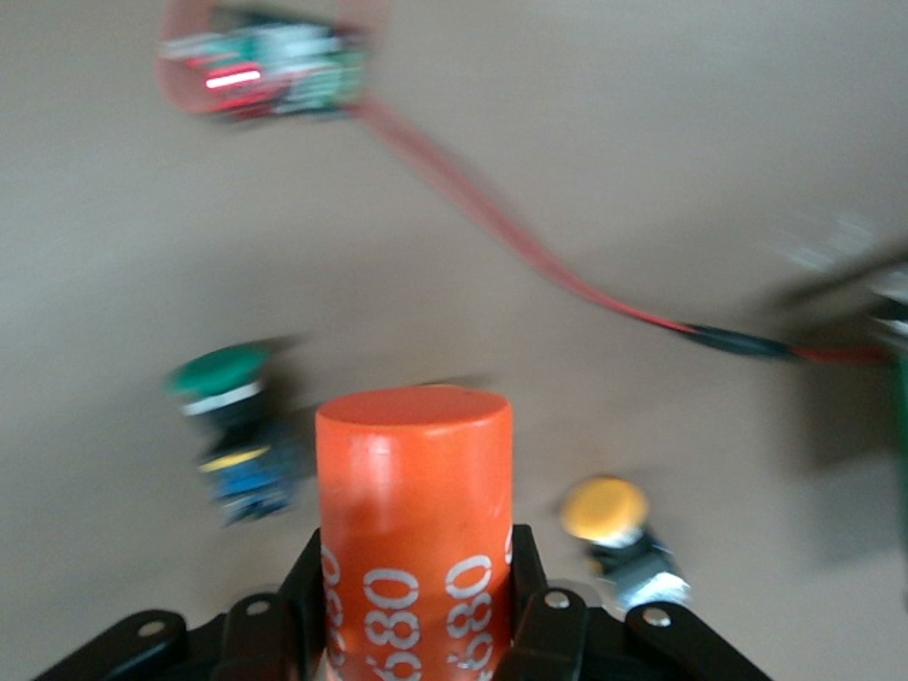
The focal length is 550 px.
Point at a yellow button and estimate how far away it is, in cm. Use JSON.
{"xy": [603, 510], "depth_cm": 28.2}
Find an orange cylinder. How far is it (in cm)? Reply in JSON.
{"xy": [414, 460], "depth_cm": 11.1}
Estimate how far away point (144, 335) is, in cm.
26.2
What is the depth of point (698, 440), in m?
0.30
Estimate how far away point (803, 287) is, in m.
0.27
